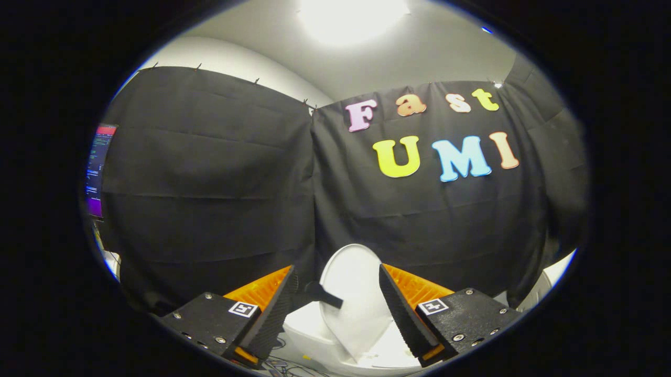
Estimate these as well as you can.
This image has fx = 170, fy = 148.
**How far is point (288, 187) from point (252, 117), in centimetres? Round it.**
63

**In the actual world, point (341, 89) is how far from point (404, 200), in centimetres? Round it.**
259

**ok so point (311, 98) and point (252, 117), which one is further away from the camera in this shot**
point (311, 98)

